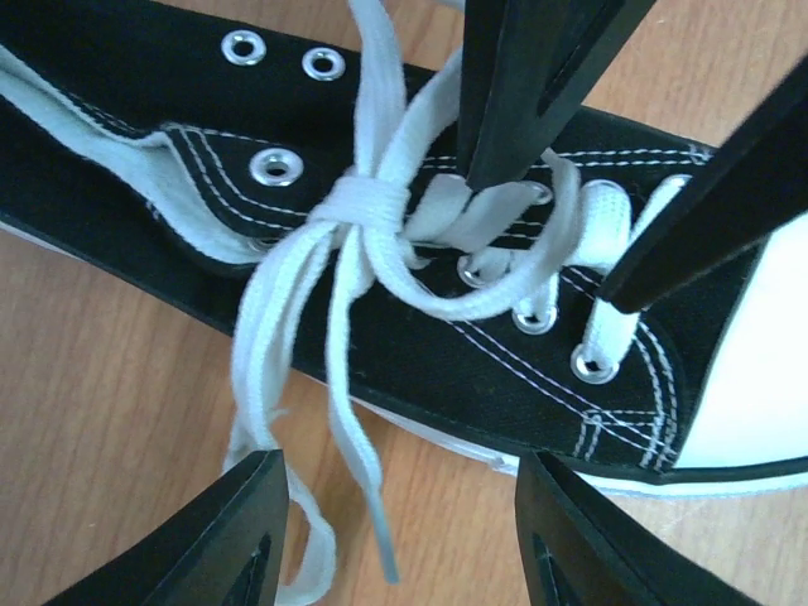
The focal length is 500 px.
Operator question: how far should I jog the arm left/right and up/down to center on the metal eyelet at 243,44? Round it.
The planar move that aligns the end effector with the metal eyelet at 243,44 is 1 inch to the left and 3 inches up.

Lining up with the shoe at 217,201 — what's the left/right and up/down move for the gripper? Round it.
Along its own axes, the gripper should go toward the shoe at 217,201 by 1 inch to the left and 2 inches up.

Is the metal eyelet at 243,44 still farther away than 4 inches along the line the tool tip is pointing?
No.

What's the depth of the shoe at 217,201 in this frame? Round it.
From the lens, the shoe at 217,201 is about 3 inches away.

